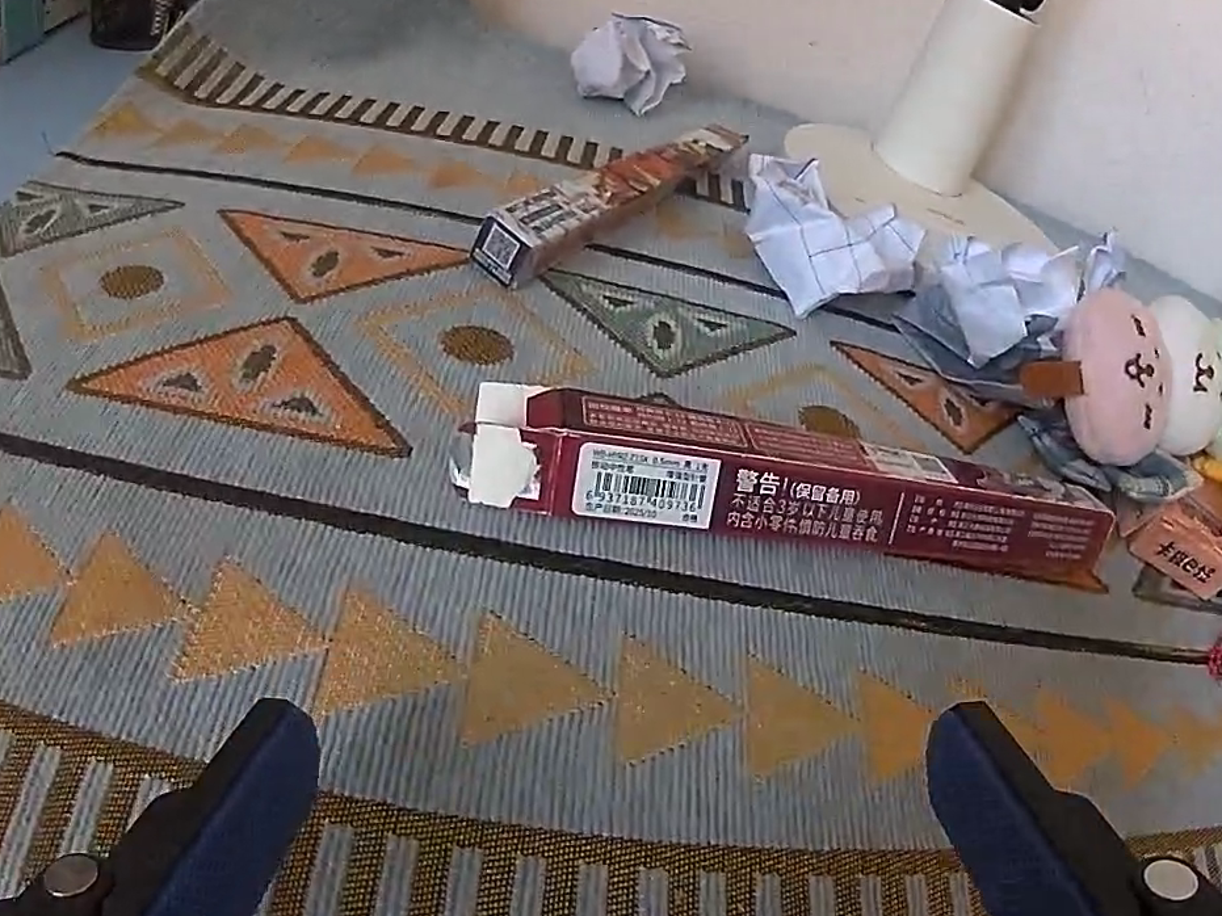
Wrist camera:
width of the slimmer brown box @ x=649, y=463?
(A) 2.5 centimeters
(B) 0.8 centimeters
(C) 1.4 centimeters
A
